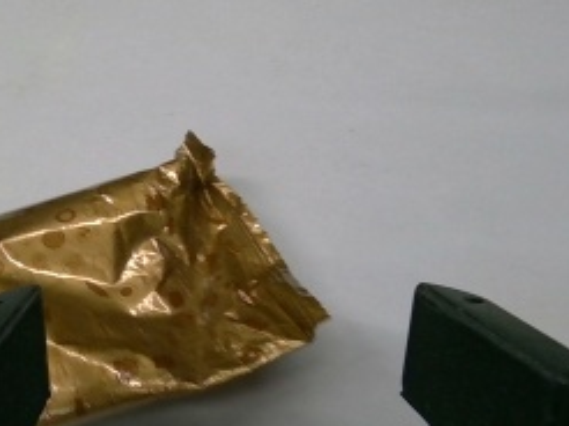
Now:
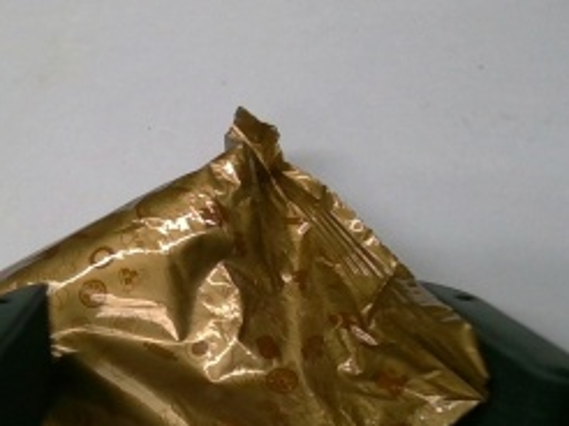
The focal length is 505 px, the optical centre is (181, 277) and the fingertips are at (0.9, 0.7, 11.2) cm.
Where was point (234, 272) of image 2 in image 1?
[162, 245]
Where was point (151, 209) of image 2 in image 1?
[109, 189]
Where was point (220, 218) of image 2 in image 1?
[159, 205]
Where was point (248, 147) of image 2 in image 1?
[191, 161]
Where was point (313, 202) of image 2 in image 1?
[230, 208]
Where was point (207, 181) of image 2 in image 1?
[154, 177]
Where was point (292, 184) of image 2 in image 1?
[218, 193]
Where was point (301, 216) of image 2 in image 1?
[220, 218]
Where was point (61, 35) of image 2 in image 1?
[43, 58]
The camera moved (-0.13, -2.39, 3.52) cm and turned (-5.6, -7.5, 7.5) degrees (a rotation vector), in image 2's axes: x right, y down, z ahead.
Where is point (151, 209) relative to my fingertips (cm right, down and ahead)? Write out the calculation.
In image 1: (109, 189)
Lens distortion: small
Without the rotation = (109, 189) rotated by (5.6, 7.5, -7.5) degrees = (160, 145)
Shift in y = 145 - 209 = -64 px
Pixels from centre = 145 - 277 = -132 px
Depth = (focal length * move down - pixels from centre * move ahead) / shift = (505 * (-2.39) - (-132) * 3.52) / (-64) = (-1206.95 - (-464.64)) / (-64) = -742.31 / (-64) = 11.6 cm
Right of the camera = (x - centre x) * depth / focal length = (151 - 181) * 11.6 / 505 = -0.7 cm
Down from the camera = (y - centre y) * depth / focal length = (209 - 277) * 11.6 / 505 = -1.6 cm
Offset = (right, down, depth) - fingertips = (-0.7, -1.6, 11.6) - (0.9, 0.7, 11.2) = (-1.6, -2.3, 0.4) cm
Between the fingers? no
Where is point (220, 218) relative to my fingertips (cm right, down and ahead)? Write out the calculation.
In image 1: (159, 205)
Lens distortion: small
Without the rotation = (159, 205) rotated by (5.6, 7.5, -7.5) degrees = (213, 153)
Shift in y = 153 - 218 = -65 px
Pixels from centre = 153 - 277 = -124 px
Depth = (focal length * move down - pixels from centre * move ahead) / shift = (505 * (-2.39) - (-124) * 3.52) / (-65) = (-1206.95 - (-436.48)) / (-65) = -770.47 / (-65) = 11.9 cm
Right of the camera = (x - centre x) * depth / focal length = (220 - 181) * 11.9 / 505 = 0.9 cm
Down from the camera = (y - centre y) * depth / focal length = (218 - 277) * 11.9 / 505 = -1.4 cm
Offset = (right, down, depth) - fingertips = (0.9, -1.4, 11.9) - (0.9, 0.7, 11.2) = (0.0, -2.1, 0.7) cm
Between the fingers? maybe
